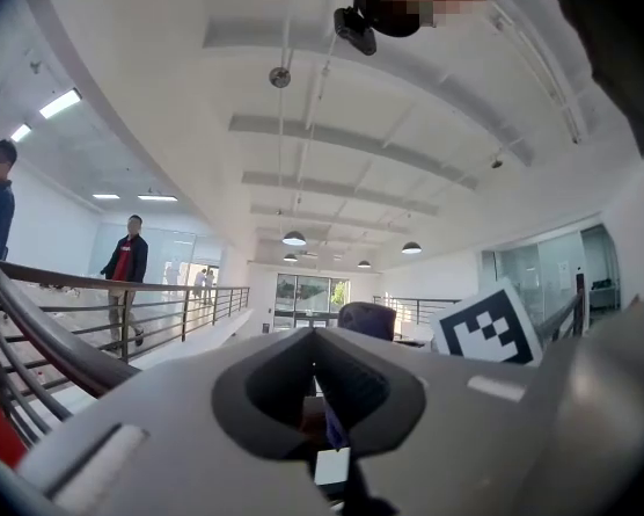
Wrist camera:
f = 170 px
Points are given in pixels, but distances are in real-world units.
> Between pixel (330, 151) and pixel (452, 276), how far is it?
Approx. 4.52 m.
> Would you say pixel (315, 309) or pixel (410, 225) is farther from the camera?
Pixel (315, 309).
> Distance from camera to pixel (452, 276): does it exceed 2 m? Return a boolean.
True
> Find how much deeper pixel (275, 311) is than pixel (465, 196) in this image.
Approx. 3.09 m.
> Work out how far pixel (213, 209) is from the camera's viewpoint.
Approx. 2.72 m.
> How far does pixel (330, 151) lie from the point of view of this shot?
Approx. 3.00 m.
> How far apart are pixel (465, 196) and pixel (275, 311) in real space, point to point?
Approx. 7.50 m.
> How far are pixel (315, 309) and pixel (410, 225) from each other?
Approx. 4.83 m.
